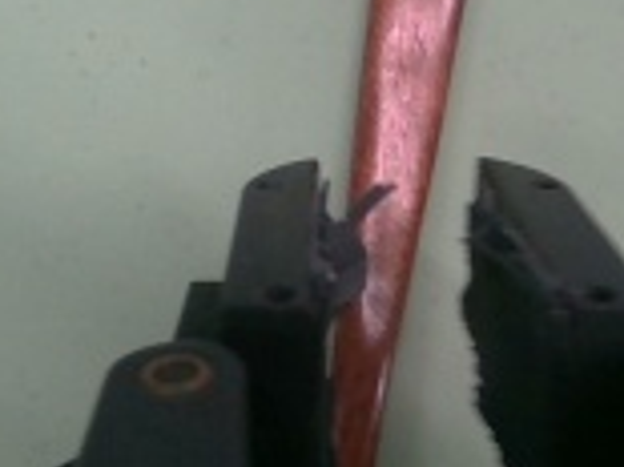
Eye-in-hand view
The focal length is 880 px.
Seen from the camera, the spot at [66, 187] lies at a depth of 15.5 centimetres.
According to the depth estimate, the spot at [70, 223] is 15.4 centimetres from the camera.
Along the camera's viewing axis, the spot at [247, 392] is 7.1 centimetres out.
